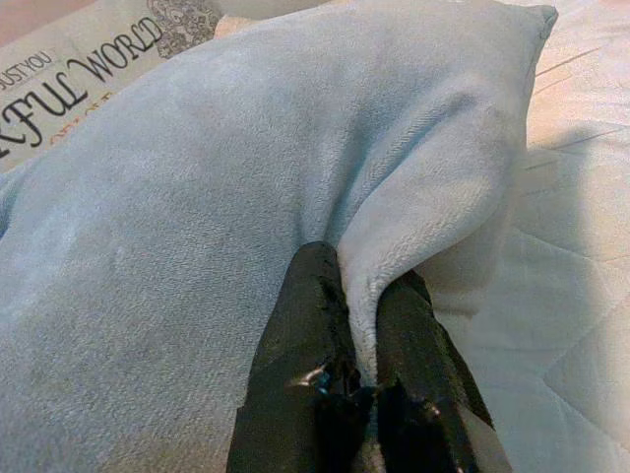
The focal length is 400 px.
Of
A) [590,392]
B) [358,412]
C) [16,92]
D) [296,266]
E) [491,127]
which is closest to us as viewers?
[358,412]

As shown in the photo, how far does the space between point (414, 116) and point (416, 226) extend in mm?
47

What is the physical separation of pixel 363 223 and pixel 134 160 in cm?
6.3

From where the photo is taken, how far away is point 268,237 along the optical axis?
9.7 centimetres

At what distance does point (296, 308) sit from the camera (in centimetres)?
6.8

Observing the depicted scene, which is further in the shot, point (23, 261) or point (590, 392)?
point (590, 392)

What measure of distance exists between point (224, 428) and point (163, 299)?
2.8cm

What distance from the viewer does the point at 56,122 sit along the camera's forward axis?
0.652 metres

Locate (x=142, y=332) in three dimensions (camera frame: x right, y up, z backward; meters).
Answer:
(-0.033, -0.019, -0.076)

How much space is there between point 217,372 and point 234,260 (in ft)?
0.083

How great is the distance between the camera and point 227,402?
72 mm

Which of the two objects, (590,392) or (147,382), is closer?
(147,382)

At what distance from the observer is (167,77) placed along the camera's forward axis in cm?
13.5

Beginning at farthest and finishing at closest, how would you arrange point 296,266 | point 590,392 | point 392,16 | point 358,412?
point 590,392 → point 392,16 → point 296,266 → point 358,412

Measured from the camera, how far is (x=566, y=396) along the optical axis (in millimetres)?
206

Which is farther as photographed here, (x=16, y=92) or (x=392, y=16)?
(x=16, y=92)

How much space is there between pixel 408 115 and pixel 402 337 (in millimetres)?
73

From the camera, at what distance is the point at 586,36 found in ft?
1.459

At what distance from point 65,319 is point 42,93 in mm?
749

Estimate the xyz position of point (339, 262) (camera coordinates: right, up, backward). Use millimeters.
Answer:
(5, -6, -87)

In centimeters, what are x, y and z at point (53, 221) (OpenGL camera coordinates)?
(-6.8, 0.3, -10.3)

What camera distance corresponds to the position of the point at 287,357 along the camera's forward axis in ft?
0.203

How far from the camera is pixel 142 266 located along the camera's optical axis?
84 millimetres
